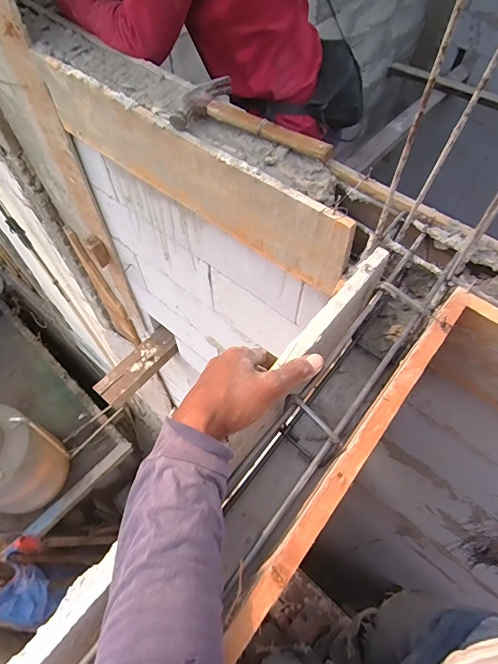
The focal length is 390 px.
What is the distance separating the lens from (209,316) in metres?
1.186

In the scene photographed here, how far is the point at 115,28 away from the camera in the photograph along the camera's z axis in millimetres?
765

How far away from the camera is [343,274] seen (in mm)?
635

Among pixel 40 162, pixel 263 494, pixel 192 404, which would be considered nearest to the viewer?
pixel 192 404

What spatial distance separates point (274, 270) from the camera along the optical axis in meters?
0.777

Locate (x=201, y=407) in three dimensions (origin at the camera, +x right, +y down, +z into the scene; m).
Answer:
(-0.042, 0.067, 0.352)

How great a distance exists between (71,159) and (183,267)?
0.410m

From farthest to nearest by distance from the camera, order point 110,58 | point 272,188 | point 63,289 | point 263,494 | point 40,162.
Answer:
1. point 63,289
2. point 40,162
3. point 110,58
4. point 272,188
5. point 263,494

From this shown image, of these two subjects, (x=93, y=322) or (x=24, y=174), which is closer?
(x=24, y=174)

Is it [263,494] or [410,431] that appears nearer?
[263,494]

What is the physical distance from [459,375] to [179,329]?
106.1cm

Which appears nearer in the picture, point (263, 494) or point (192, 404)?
point (192, 404)

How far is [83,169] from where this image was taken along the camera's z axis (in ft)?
3.504

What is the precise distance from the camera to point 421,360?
1.391 ft

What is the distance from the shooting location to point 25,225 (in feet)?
5.932

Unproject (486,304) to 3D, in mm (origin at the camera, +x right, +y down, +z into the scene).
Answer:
(296, -34, 492)

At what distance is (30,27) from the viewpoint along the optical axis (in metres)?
0.828

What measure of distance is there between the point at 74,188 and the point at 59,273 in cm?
102.3

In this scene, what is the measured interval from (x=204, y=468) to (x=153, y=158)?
644mm

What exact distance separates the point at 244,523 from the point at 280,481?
6.9cm

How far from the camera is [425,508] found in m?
1.076

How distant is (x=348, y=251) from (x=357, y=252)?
0.445 feet

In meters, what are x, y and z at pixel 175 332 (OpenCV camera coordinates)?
(-0.289, 0.003, 1.544)
